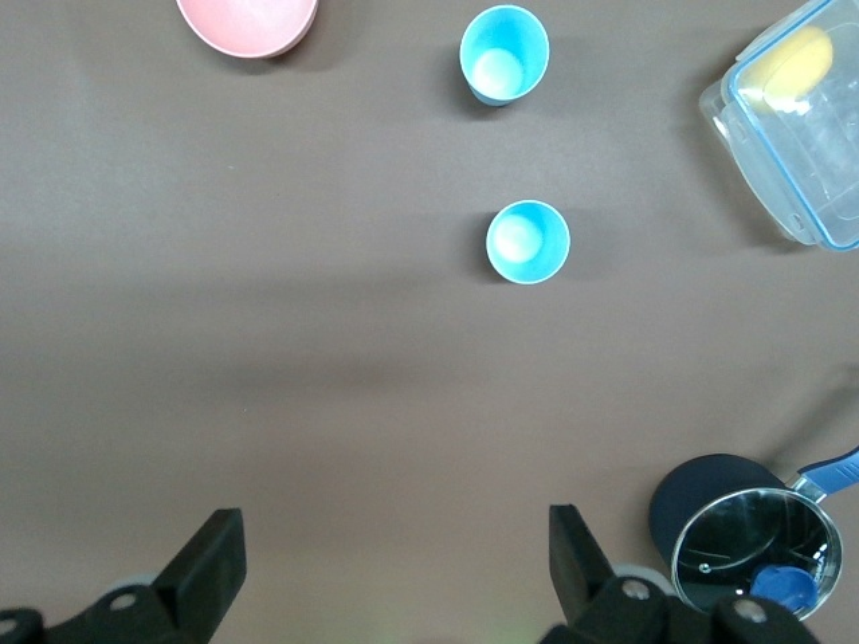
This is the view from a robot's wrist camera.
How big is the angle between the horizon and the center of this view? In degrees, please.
79
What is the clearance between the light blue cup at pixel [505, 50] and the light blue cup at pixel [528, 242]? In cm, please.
8.9
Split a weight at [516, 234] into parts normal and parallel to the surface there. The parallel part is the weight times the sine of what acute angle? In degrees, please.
17
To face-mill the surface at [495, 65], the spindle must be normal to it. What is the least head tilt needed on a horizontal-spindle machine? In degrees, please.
88
